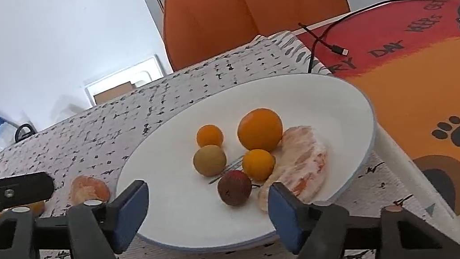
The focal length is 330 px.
In image pixel coordinates, with x growing rightward, does the olive-green fruit at (209, 160) have a larger x value than the peeled citrus segment at (304, 166)?
Answer: no
If the small orange at (209, 136) slid into the peeled citrus segment at (304, 166), which way would the peeled citrus segment at (304, 166) get knocked from the camera's view, right or left?
Answer: right
Which direction, left or right, would you tug the white plate at (340, 99) to get it nearer the middle of the image?
Answer: left
